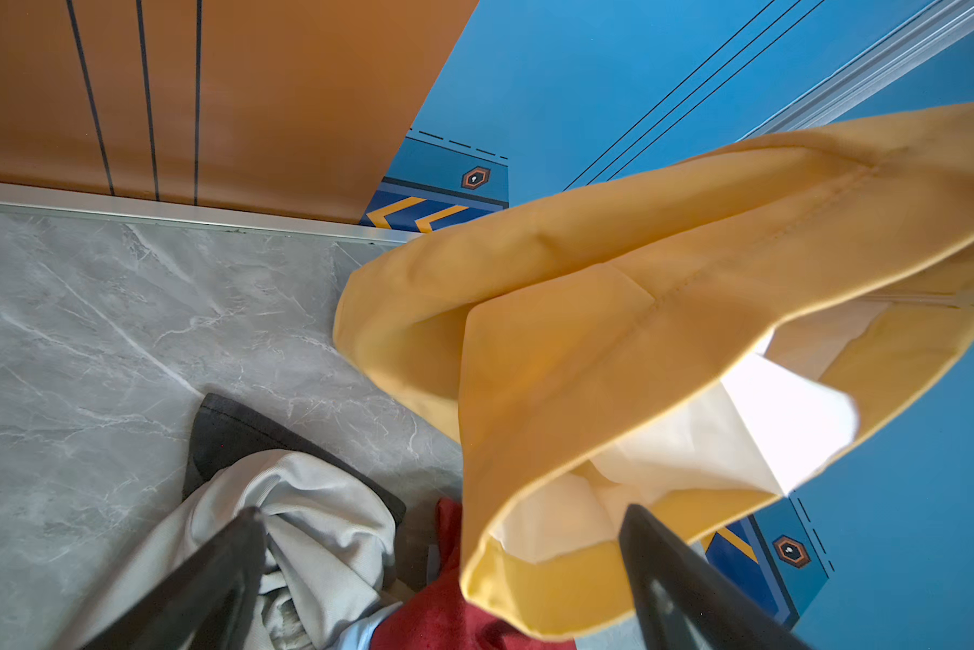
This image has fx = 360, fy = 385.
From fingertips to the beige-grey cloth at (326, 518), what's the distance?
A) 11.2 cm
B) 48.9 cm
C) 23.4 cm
C) 23.4 cm
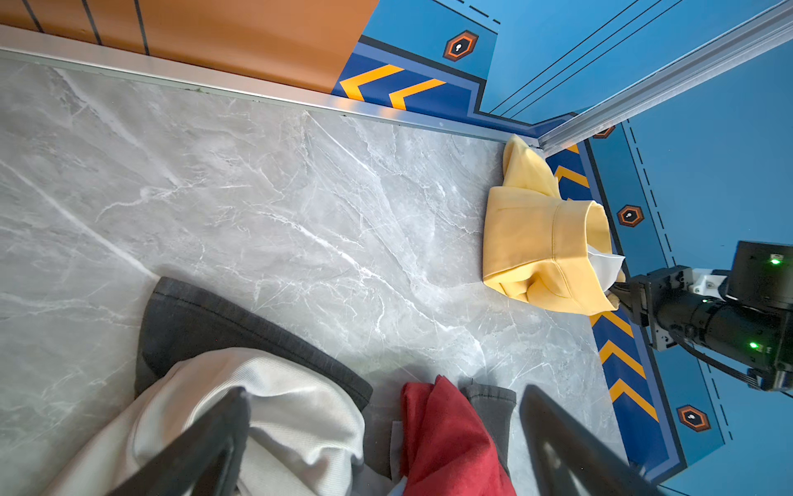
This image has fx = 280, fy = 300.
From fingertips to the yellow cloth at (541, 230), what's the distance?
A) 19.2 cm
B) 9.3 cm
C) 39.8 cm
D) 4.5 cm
C) 39.8 cm
